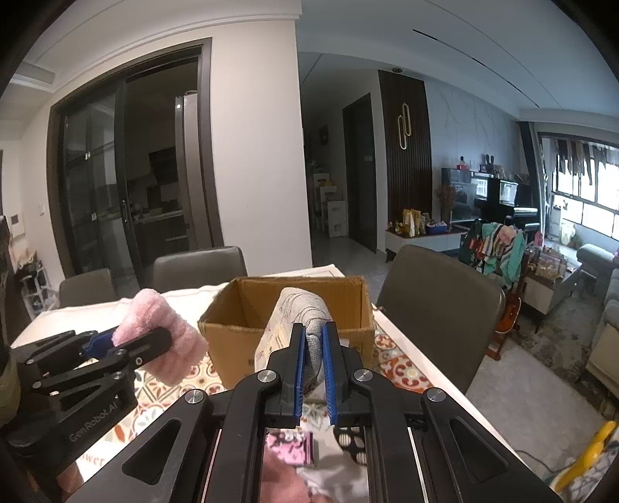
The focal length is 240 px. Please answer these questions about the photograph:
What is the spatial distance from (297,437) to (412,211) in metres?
2.477

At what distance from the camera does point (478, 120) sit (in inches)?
93.84

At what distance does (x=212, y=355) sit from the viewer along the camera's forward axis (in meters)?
0.303

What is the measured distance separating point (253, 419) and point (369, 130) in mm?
3186

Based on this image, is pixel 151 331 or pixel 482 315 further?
pixel 482 315

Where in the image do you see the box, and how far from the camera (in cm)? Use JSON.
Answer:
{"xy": [231, 348], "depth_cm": 29.0}

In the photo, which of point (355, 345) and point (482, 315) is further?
point (482, 315)

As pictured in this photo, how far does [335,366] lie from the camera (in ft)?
0.273

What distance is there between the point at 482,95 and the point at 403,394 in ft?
13.226

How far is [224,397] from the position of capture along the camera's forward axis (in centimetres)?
7.0

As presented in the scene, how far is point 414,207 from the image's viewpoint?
8.554ft

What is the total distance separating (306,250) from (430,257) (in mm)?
1190

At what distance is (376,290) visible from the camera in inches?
84.55

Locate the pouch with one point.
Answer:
(302,309)

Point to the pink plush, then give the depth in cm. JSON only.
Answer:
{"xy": [163, 322], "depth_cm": 14.0}

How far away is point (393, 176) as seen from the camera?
95.49 inches

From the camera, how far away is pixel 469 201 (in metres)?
2.702

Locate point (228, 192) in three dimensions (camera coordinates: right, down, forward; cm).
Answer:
(-53.7, -46.9, 139.5)

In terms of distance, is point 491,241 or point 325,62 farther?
point 325,62

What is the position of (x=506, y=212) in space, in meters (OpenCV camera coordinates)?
(2.820, -0.788, 2.570)
